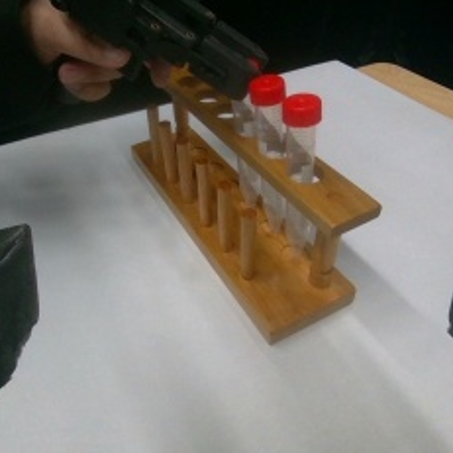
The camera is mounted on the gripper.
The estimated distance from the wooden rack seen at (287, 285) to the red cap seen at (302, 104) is 12 centimetres.
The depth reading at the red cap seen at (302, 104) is 22 centimetres.
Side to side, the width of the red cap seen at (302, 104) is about 2 centimetres.
